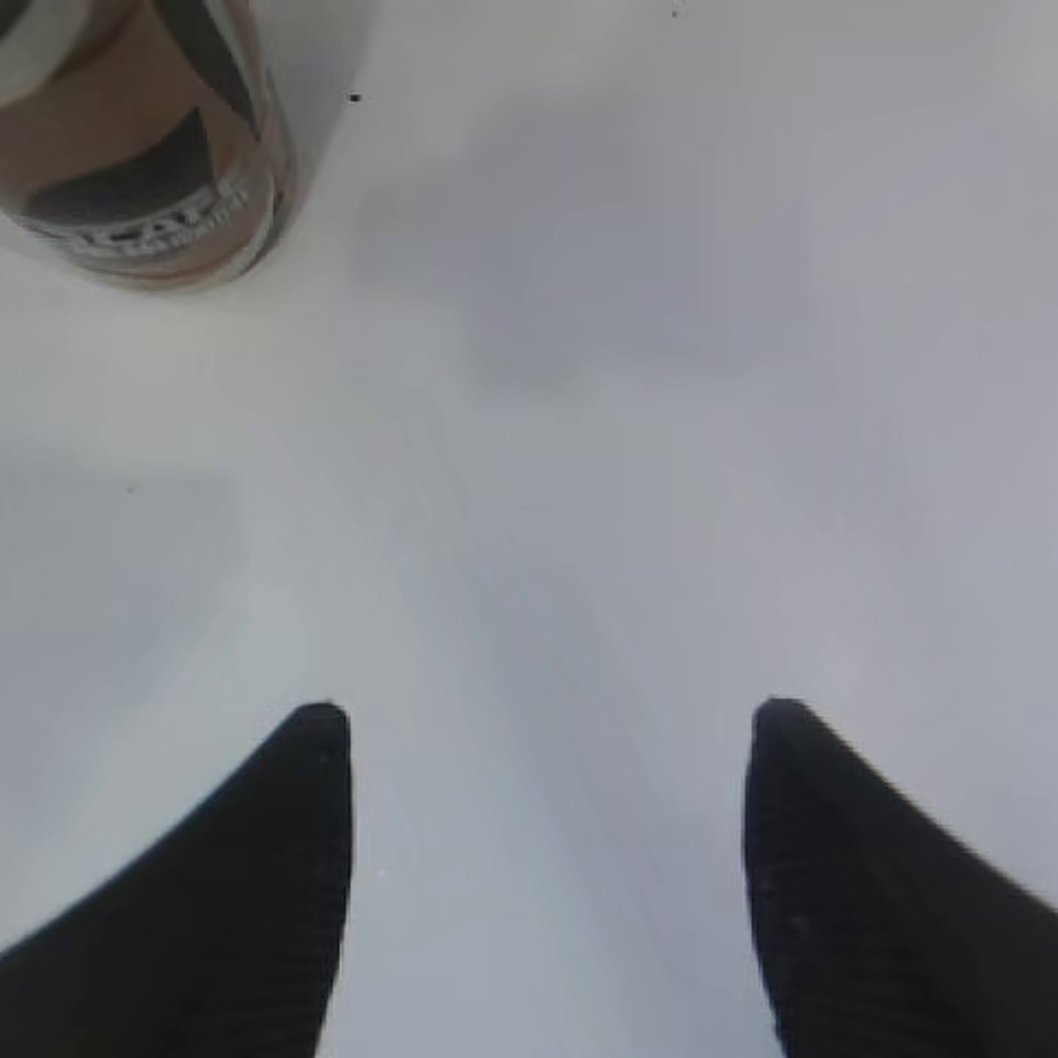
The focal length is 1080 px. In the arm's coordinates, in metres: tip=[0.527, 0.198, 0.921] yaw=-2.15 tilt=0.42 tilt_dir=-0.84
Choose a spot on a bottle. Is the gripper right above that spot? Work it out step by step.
Bottle: pixel (117, 122)
Spot straight below the gripper: (476, 648)
Offset right in the image ≈ -0.058 m
Offset up in the image ≈ 0.086 m
Image right, in the arm's axes = (cos(yaw), sin(yaw)) = (cos(-2.15), sin(-2.15)) = (-0.547, -0.837)
Image up, in the arm's axes = (-sin(yaw), cos(yaw)) = (0.837, -0.547)
Move = offset right × image right + offset up × image up = -0.058 × (-0.547, -0.837) + 0.086 × (0.837, -0.547) = (0.104, 0.002) m
Goal = tip + move = (0.527, 0.198) + (0.104, 0.002) = (0.631, 0.200) m
Length of the move = √(0.104² + 0.002²) = 0.104 m
Lined up (within 0.02 m)? 0.104 ≥ 0.02, so no
